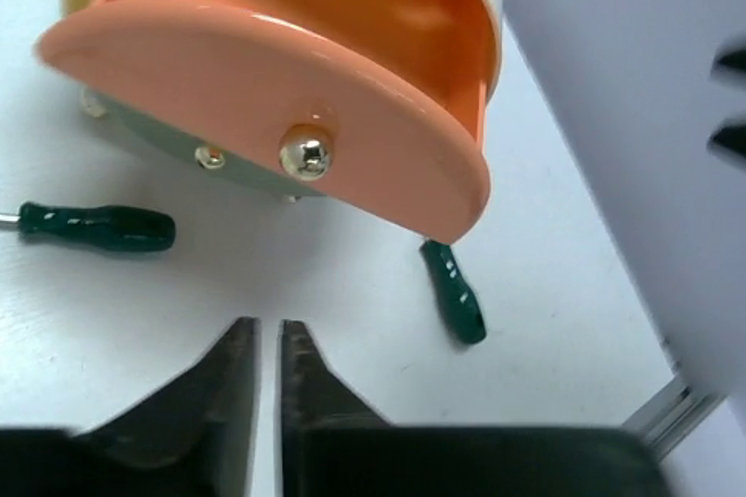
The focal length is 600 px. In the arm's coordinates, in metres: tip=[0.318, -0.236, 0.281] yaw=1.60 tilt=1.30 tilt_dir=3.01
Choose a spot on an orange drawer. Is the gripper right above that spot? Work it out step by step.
Orange drawer: pixel (273, 59)
Where the gripper would land: (72, 427)
Offset right in the picture ≈ 0.011 m
Offset up in the picture ≈ 0.105 m
Picture right, in the arm's axes = (cos(yaw), sin(yaw)) = (cos(1.60), sin(1.60)) = (-0.029, 1.000)
Picture up, in the arm's axes = (-sin(yaw), cos(yaw)) = (-1.000, -0.029)
Move = offset right · picture right + offset up · picture up = 0.011 · (-0.029, 1.000) + 0.105 · (-1.000, -0.029) = (-0.105, 0.008) m
New position = tip + move = (0.318, -0.236) + (-0.105, 0.008) = (0.213, -0.228) m
Length of the move = √((-0.105)² + 0.008²) = 0.105 m
Lined up (within 0.02 m)? 0.105 ≥ 0.02, so no
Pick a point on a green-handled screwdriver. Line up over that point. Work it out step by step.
Green-handled screwdriver: pixel (97, 224)
Where the gripper would land: (72, 427)
Offset right in the picture ≈ -0.005 m, ignoring height (the point only appears right of the landing spot because of the viewpoint)
Offset up in the picture ≈ 0.124 m
Picture right, in the arm's axes = (cos(yaw), sin(yaw)) = (cos(1.60), sin(1.60)) = (-0.029, 1.000)
Picture up, in the arm's axes = (-sin(yaw), cos(yaw)) = (-1.000, -0.029)
Move = offset right · picture right + offset up · picture up = -0.005 · (-0.029, 1.000) + 0.124 · (-1.000, -0.029) = (-0.124, -0.009) m
New position = tip + move = (0.318, -0.236) + (-0.124, -0.009) = (0.194, -0.245) m
Length of the move = √((-0.124)² + (-0.009)²) = 0.124 m
Lined up before moving (within 0.02 m)? 0.124 ≥ 0.02, so no
